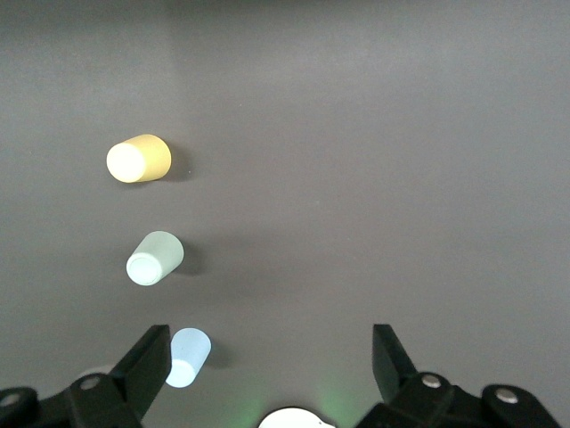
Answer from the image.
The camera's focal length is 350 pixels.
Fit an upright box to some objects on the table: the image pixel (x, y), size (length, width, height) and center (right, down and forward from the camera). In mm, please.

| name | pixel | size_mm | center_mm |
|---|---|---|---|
| yellow cylinder | [142, 158] | [66, 65, 88] | [-219, -88, 531] |
| white round object | [159, 252] | [62, 57, 94] | [-209, 68, 569] |

